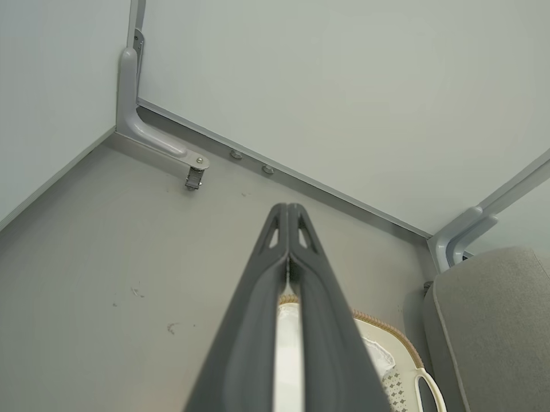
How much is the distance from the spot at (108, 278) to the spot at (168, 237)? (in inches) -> Roughly 4.5 in
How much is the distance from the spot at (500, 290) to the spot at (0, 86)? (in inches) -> Roughly 30.6 in
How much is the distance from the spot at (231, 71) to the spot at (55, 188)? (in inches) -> Roughly 16.1 in
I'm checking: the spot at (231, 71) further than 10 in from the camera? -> Yes
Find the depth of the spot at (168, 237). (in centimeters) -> Roughly 48.6 cm
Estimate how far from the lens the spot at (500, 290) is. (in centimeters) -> Roughly 48.9 cm
